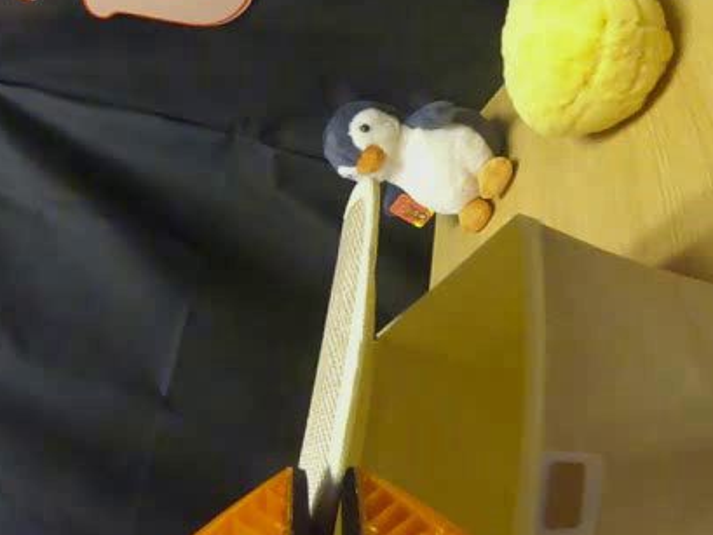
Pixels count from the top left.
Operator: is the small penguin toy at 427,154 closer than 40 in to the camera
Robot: yes
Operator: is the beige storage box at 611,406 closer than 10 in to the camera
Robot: yes
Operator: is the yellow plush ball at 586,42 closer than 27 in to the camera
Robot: yes
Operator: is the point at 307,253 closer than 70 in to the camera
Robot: yes
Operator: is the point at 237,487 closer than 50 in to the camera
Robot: yes
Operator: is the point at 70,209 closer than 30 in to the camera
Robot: no
